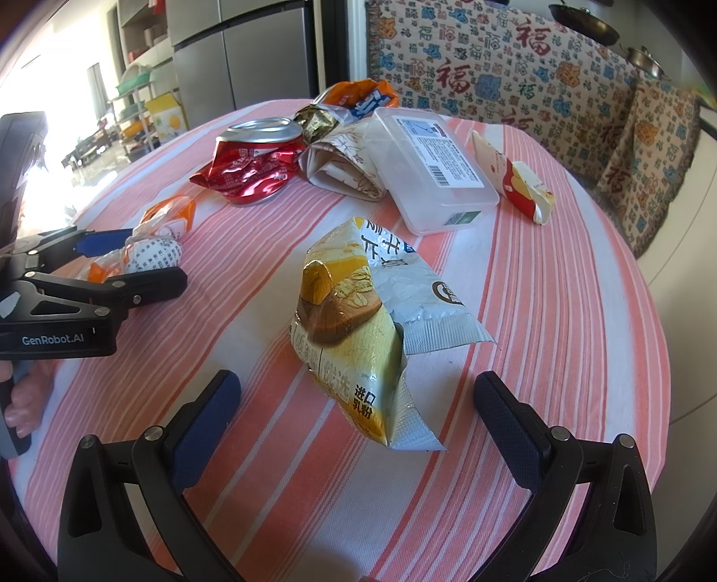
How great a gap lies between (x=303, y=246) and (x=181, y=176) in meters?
0.20

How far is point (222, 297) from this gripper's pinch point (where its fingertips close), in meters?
0.08

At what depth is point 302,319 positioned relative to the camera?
88mm

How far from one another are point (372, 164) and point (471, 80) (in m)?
0.84

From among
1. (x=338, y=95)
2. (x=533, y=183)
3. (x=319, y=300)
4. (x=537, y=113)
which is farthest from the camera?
(x=537, y=113)

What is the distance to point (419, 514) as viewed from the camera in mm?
76

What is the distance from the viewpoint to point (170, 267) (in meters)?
0.13

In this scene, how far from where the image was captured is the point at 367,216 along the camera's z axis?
0.18 metres

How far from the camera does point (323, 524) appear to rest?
0.246 feet

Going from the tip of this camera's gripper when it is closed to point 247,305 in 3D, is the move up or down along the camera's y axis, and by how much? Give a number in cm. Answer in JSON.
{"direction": "up", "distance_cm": 3.2}

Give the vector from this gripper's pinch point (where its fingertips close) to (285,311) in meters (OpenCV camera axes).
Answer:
(-0.035, -0.030, 0.002)

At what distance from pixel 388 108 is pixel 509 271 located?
13.1 cm

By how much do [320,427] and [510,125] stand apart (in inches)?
40.03

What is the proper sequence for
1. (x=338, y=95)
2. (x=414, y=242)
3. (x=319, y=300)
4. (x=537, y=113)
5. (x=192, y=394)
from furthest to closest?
(x=537, y=113) → (x=338, y=95) → (x=414, y=242) → (x=192, y=394) → (x=319, y=300)

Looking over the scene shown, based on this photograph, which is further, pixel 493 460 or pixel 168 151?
pixel 168 151

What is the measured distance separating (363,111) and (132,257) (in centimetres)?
23.1

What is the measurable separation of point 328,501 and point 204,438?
4.9 cm

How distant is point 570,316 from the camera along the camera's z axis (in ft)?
0.40

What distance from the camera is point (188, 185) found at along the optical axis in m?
0.22

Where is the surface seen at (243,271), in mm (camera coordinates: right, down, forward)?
(-64, -15, 149)

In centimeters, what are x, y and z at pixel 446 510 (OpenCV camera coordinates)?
(3.3, 7.9, 7.6)

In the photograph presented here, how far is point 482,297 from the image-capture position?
0.14 metres

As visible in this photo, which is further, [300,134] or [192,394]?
[300,134]

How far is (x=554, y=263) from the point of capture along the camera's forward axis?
0.15 meters

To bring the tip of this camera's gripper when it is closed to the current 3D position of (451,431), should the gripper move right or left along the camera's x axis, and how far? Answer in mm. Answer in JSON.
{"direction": "right", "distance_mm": 37}

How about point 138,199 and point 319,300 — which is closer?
point 319,300

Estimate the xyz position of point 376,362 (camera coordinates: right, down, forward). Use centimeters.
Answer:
(0.5, 1.5, 6.3)
